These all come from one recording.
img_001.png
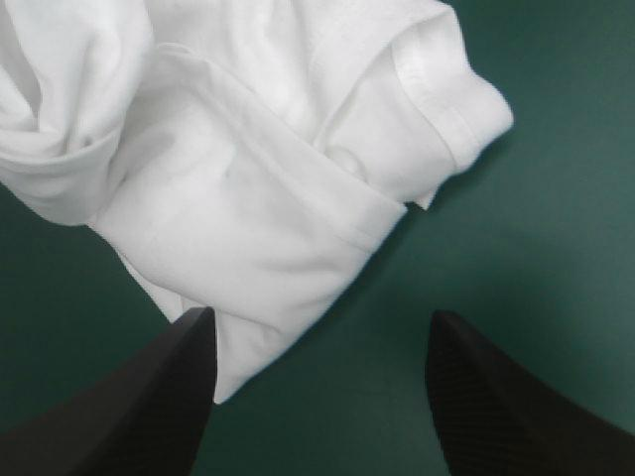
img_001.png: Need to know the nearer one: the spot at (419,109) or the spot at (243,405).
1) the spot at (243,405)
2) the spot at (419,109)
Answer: 2
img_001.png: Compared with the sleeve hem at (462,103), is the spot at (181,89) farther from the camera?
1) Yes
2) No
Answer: 1
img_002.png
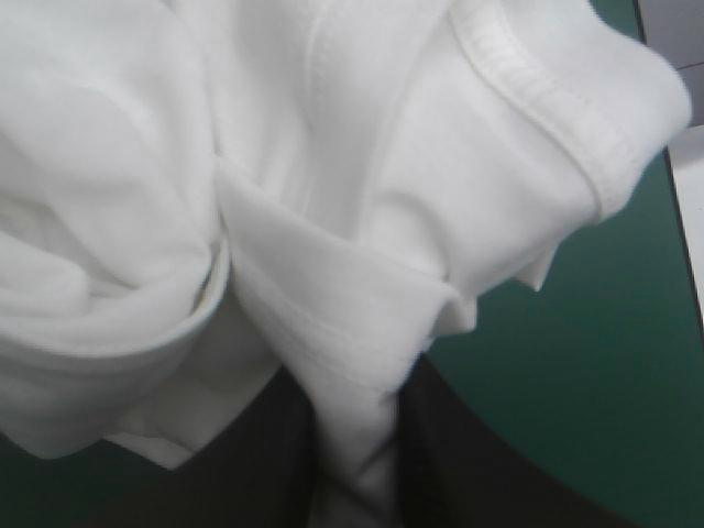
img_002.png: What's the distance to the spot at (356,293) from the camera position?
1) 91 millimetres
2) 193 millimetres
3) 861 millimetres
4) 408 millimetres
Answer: 1
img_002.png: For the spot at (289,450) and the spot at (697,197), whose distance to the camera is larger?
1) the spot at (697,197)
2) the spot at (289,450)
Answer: 1
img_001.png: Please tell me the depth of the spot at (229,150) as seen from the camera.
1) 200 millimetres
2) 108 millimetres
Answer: 1
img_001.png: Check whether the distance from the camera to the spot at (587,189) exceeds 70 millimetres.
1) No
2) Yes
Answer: 2
